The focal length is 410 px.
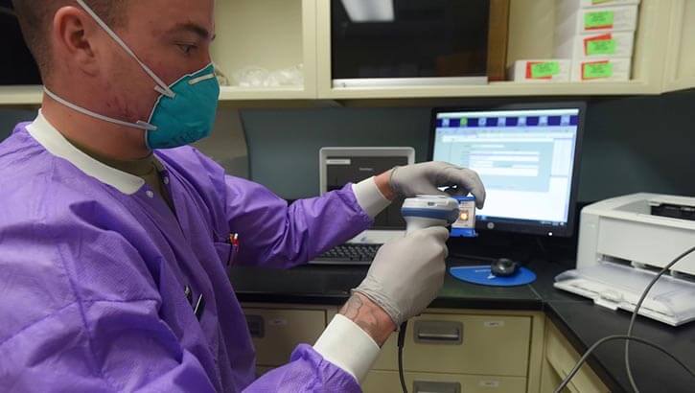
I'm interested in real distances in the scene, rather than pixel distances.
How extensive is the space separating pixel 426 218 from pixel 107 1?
57cm

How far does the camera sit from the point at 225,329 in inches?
31.8

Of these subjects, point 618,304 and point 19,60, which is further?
point 19,60

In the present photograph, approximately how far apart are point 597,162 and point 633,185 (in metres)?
0.15

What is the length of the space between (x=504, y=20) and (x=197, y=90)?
941mm

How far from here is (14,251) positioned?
0.45 metres

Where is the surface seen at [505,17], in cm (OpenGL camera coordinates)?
(46, 51, -119)

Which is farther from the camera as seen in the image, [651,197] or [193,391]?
[651,197]

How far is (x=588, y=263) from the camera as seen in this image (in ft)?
3.57

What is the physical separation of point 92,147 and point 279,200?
0.50 meters

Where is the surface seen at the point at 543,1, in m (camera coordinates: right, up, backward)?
(0.67, 0.67, -1.43)

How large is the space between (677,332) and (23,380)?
1.05m

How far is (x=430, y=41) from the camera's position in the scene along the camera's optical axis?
1231 mm

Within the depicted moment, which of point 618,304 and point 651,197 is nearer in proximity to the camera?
point 618,304

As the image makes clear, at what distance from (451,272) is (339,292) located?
0.35m

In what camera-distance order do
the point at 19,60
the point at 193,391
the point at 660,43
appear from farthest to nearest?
the point at 19,60 → the point at 660,43 → the point at 193,391

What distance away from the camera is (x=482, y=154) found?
1.27 metres

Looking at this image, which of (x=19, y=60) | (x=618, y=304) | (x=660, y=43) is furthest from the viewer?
(x=19, y=60)

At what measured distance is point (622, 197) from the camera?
45.8 inches

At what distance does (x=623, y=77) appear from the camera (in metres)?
1.14

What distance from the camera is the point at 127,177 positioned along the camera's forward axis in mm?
611

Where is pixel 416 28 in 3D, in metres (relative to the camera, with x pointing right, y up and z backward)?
(0.21, 0.50, -1.23)

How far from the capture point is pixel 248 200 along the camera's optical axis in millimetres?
986
